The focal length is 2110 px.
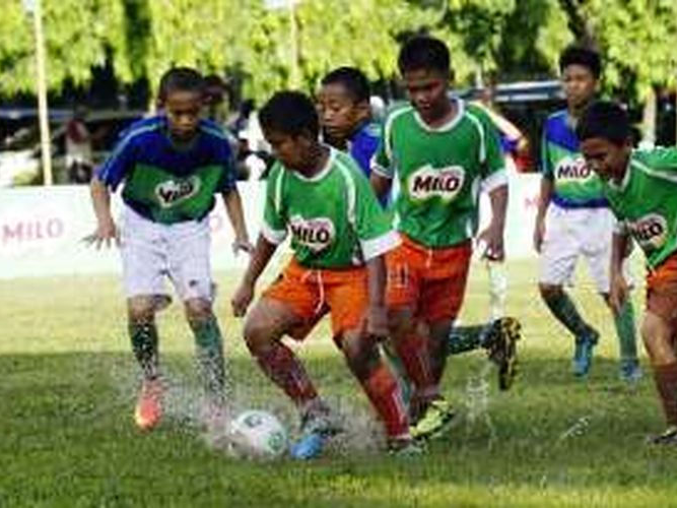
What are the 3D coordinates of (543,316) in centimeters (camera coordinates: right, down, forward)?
(169, 51, 1741)

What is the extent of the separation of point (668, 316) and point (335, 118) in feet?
6.11

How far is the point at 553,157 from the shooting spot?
41.3 feet

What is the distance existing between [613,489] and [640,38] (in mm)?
29815

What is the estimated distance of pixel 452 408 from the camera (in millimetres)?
10144

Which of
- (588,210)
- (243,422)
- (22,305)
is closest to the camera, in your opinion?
(243,422)

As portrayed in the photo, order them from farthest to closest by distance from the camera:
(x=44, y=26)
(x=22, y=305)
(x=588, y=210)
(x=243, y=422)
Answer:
(x=44, y=26)
(x=22, y=305)
(x=588, y=210)
(x=243, y=422)

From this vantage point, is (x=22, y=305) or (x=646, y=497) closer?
(x=646, y=497)

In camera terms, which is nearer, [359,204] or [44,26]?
[359,204]

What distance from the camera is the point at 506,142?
470 inches

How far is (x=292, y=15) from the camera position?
1315 inches

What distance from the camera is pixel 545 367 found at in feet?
43.2

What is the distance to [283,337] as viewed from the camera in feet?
30.9

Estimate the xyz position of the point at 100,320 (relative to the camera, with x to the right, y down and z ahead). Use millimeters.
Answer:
(-2073, 580, 18470)

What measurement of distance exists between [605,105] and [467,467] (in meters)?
1.89

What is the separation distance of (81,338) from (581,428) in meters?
7.31

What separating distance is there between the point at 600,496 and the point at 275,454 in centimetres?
180

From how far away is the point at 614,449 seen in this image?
916 centimetres

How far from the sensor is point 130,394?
12.3m

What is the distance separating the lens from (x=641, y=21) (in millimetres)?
37053

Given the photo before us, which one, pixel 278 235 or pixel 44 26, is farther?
pixel 44 26

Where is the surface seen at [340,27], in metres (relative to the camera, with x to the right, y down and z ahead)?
(0.04, -3.90, 36.56)

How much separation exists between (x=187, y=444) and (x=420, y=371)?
1.13m
